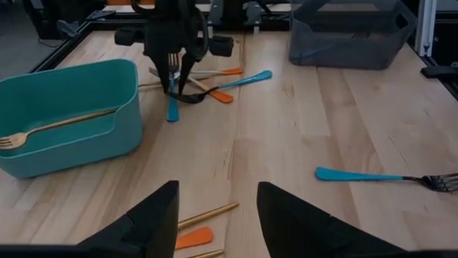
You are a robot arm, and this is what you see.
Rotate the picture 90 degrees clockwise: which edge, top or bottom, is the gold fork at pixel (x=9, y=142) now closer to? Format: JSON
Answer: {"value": "top"}
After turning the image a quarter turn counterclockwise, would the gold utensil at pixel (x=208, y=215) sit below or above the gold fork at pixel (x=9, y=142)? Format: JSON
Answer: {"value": "above"}
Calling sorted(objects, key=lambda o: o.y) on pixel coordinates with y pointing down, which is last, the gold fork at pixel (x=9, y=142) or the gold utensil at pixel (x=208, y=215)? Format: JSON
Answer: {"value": "the gold utensil"}
